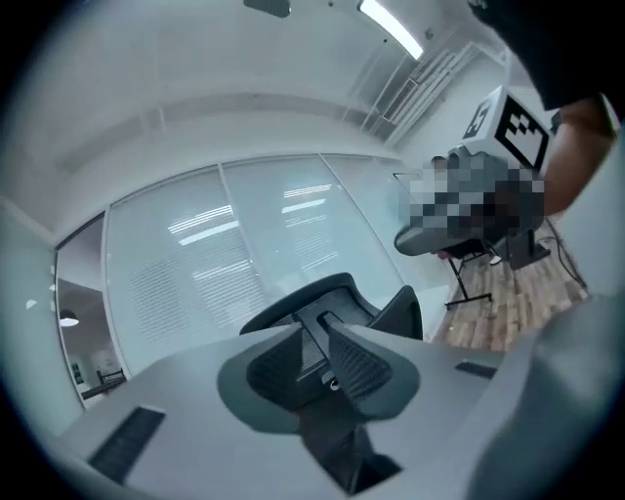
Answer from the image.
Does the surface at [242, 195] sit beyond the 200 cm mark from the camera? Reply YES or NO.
NO
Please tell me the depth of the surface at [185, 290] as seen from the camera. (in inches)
Depth: 28.1 in.
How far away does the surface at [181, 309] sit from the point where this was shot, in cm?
The camera is 66.7 cm from the surface at [181, 309].
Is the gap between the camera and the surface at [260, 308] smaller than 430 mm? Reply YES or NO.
NO
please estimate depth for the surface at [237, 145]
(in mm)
1223 mm from the camera.
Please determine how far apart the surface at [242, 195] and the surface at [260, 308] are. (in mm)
approx 850 mm
